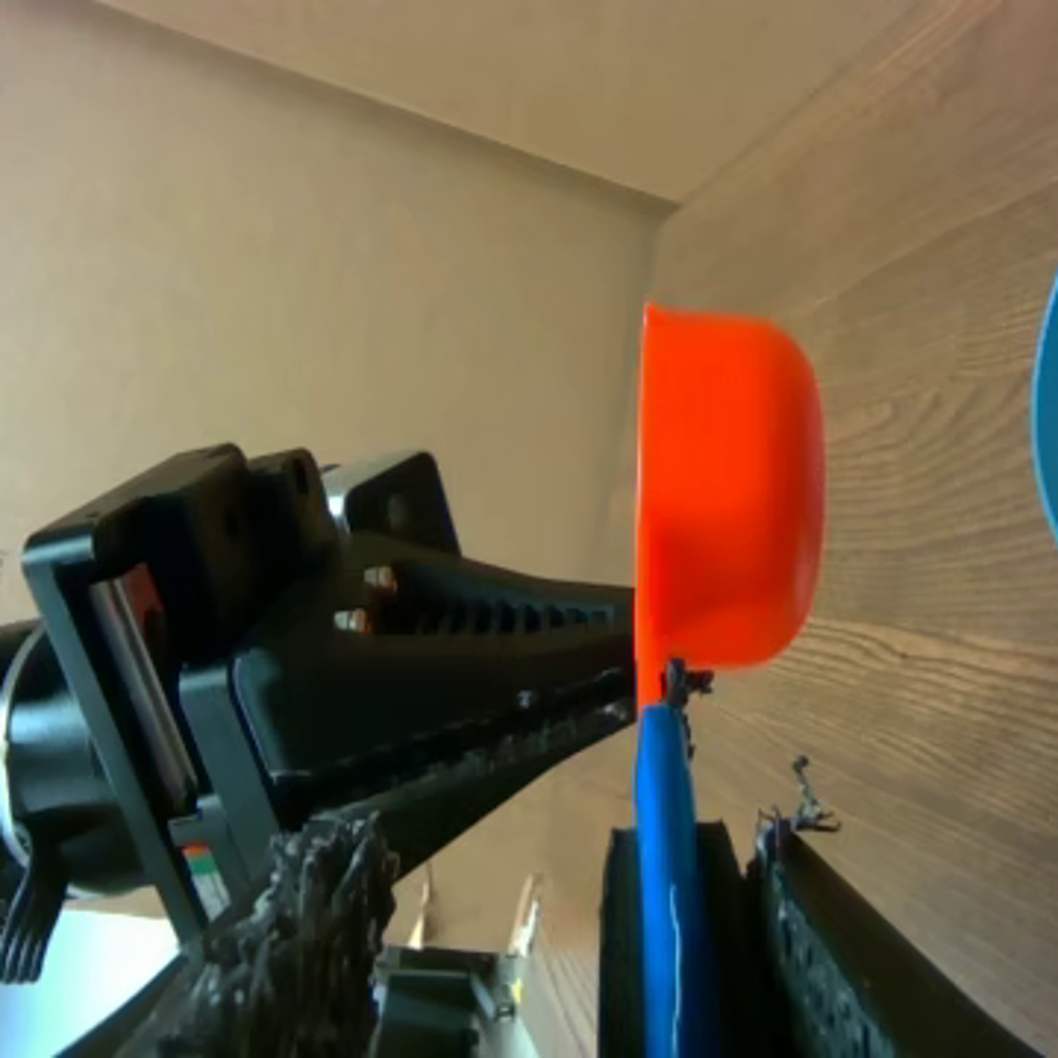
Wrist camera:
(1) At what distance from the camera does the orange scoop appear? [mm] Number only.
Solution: 145
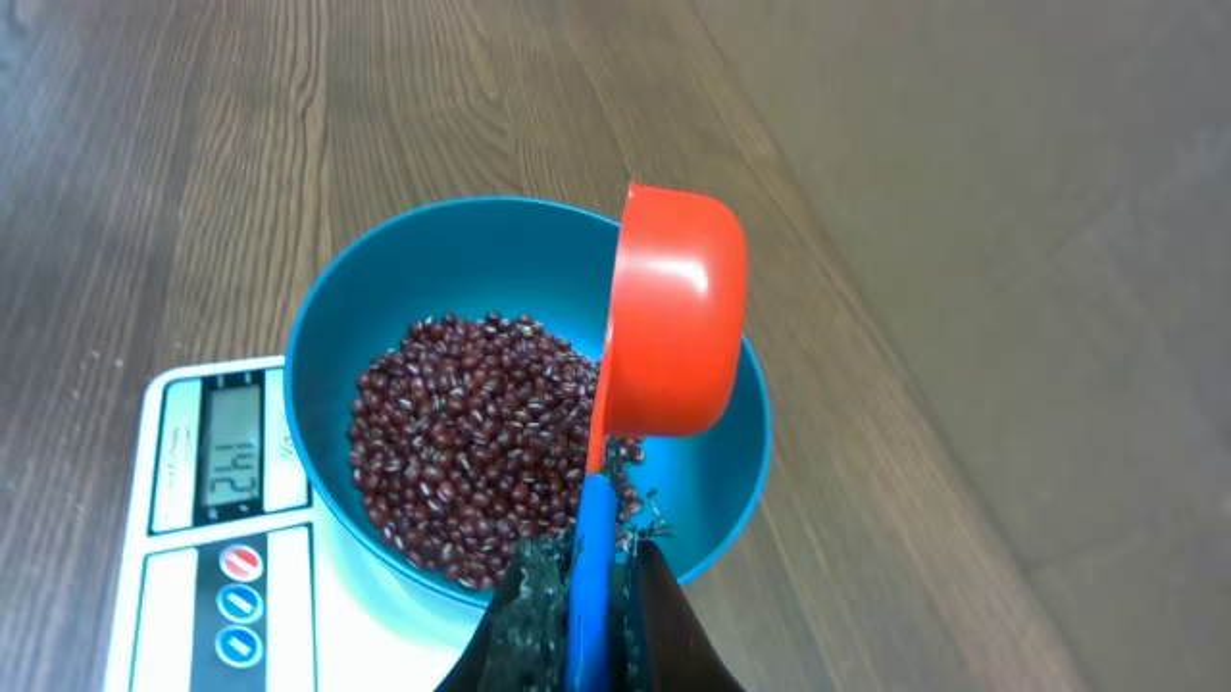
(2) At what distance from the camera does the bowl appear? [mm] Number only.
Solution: 271
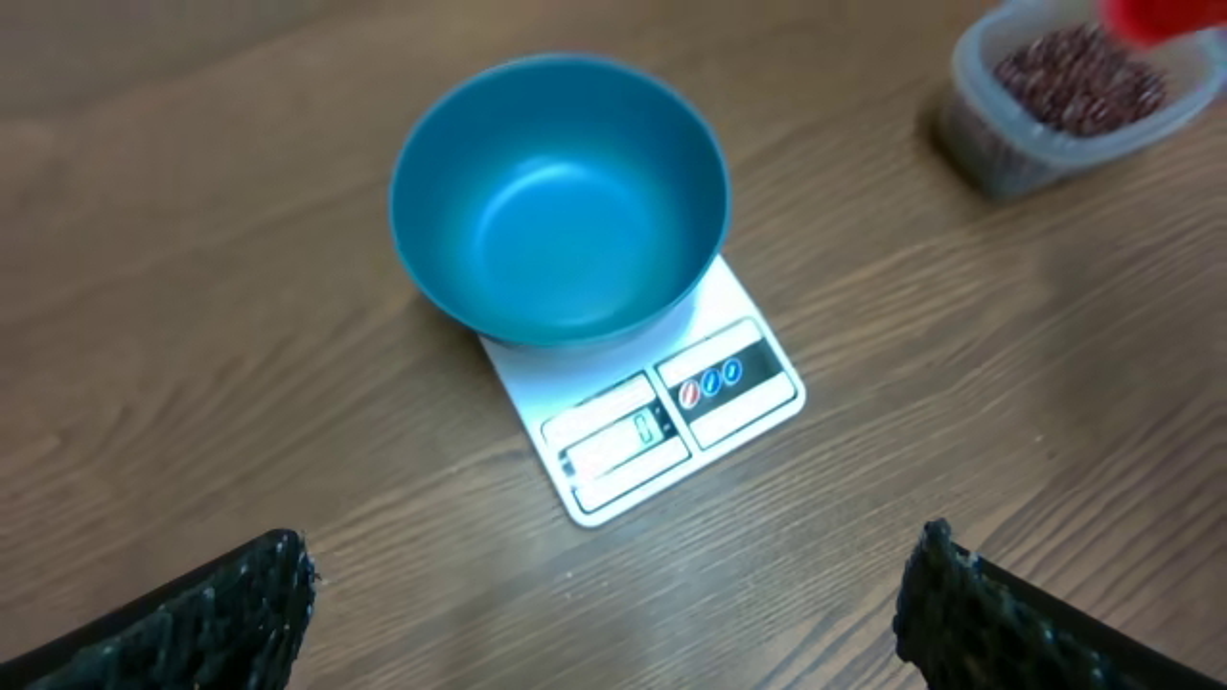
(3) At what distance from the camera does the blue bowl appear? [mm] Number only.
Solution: 376
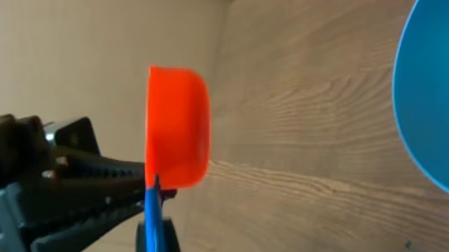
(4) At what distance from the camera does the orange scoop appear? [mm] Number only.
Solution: 186
